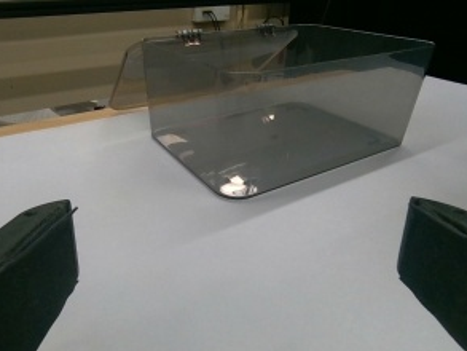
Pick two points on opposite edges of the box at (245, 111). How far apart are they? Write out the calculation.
Real span: about 25.8 cm
Edges: (149, 111), (412, 111)
Span in the image = 412 - 149 = 263 px
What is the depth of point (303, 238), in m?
0.235
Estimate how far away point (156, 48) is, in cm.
30.3
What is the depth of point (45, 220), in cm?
7.8
